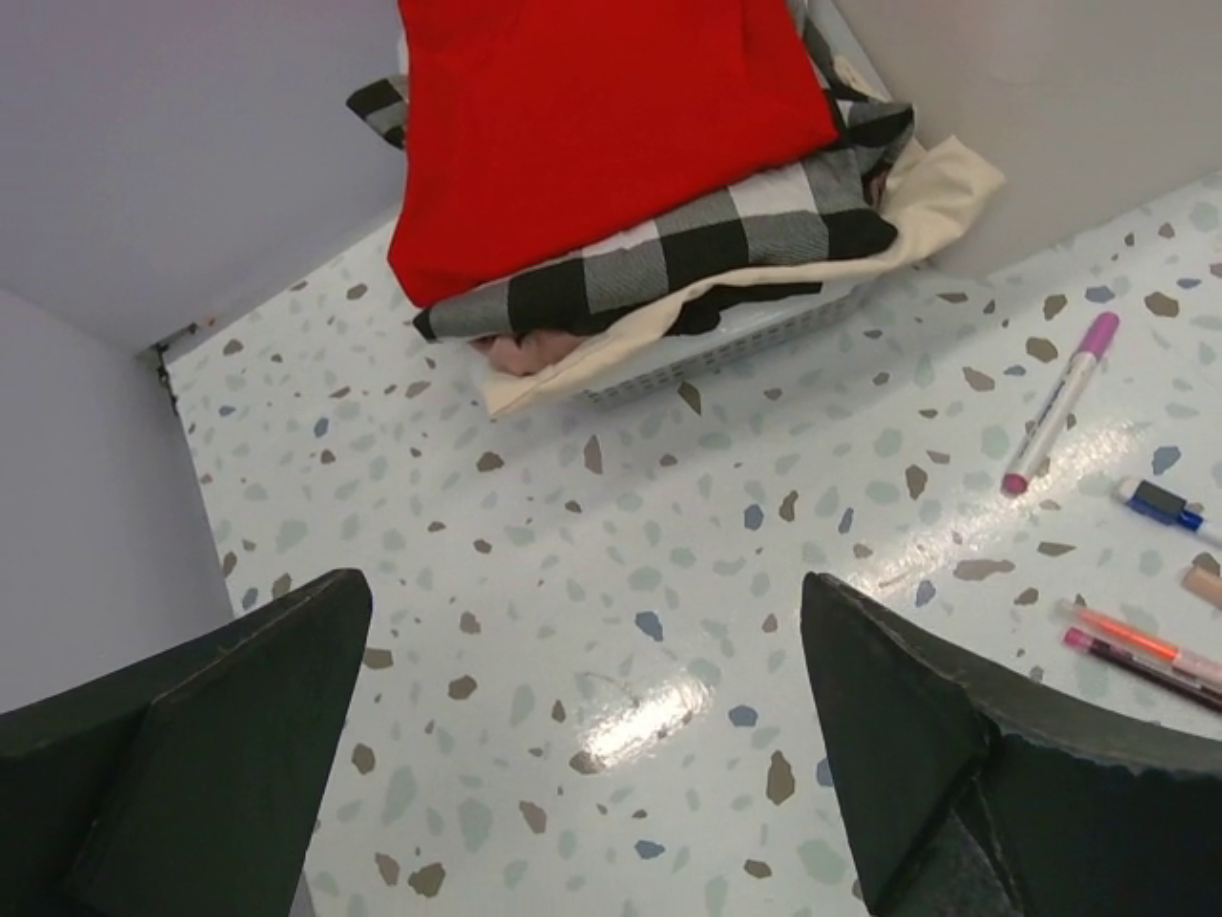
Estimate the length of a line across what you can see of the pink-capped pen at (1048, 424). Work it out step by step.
Real span ≈ 12.5 cm
Edge pixels: (1007, 495), (1113, 314)
Span in the image = sqrt((1113 - 1007)^2 + (495 - 314)^2) = 210 px
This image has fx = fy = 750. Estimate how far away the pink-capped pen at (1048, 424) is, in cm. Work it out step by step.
Distance from the camera = focal length * real span / span in the image = 750 * 12.5 / 210 = 44.6 cm
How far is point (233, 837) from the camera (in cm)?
9.5
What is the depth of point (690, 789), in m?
0.41
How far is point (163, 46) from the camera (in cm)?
47.4
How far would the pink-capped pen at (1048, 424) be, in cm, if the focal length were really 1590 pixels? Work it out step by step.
Distance from the camera = focal length * real span / span in the image = 1590 * 12.5 / 210 = 94.6 cm
